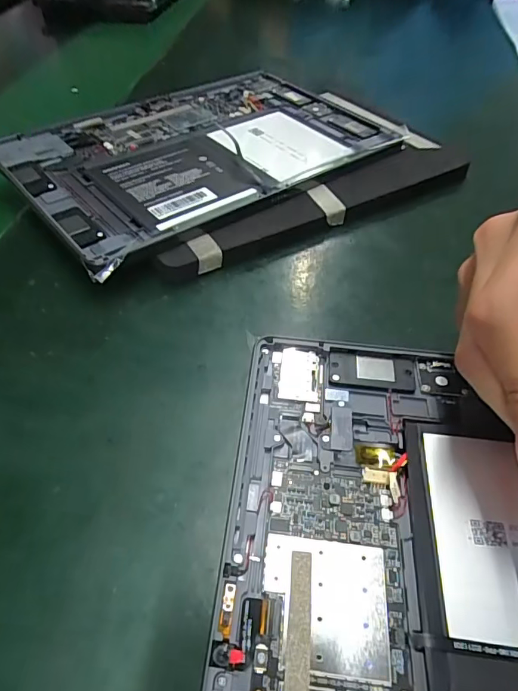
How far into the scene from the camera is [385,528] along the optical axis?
156 mm

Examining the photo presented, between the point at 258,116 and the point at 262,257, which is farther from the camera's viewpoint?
the point at 258,116

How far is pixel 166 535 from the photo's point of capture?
0.166m

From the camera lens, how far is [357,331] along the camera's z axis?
243mm

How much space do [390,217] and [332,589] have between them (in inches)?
9.81

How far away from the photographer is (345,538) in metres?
0.153

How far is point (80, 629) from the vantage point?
14.3 centimetres

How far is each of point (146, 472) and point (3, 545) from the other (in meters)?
0.057

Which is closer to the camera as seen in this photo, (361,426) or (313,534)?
(313,534)

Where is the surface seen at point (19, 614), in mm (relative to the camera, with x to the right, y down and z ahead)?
(-80, 90, 145)

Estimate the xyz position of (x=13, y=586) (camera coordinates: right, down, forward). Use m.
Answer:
(-0.085, 0.083, 0.151)

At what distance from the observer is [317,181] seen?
12.55 inches

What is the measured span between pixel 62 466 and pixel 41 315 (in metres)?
0.094

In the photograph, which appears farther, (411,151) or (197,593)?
(411,151)

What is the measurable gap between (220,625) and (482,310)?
12.2 cm

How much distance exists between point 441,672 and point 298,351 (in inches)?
5.04

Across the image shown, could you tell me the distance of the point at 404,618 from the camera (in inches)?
5.40

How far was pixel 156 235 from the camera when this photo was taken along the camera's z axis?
0.874 feet

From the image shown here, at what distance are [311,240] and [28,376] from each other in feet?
0.592

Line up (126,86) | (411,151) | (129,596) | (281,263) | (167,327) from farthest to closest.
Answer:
(126,86), (411,151), (281,263), (167,327), (129,596)

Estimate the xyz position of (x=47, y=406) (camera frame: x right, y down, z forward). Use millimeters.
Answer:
(-95, 28, 203)

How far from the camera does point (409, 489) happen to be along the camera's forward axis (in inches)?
6.54

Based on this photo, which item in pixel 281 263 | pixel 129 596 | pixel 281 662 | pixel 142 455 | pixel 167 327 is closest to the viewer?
pixel 281 662
